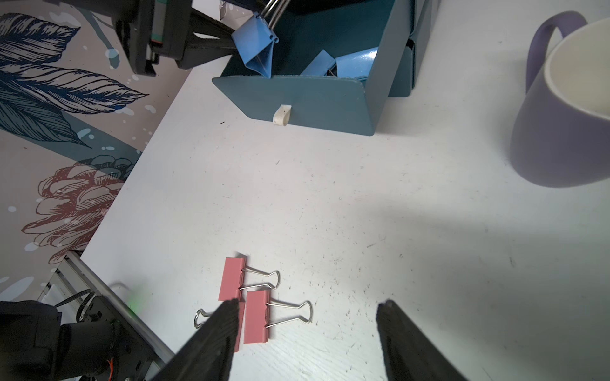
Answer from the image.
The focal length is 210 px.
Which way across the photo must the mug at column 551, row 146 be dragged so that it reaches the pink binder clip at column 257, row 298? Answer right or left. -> left
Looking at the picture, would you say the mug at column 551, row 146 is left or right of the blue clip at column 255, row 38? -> right
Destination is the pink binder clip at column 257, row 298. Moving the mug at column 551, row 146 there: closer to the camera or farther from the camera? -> farther
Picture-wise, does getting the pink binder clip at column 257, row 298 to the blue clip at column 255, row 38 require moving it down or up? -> up
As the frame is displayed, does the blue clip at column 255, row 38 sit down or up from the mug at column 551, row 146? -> up
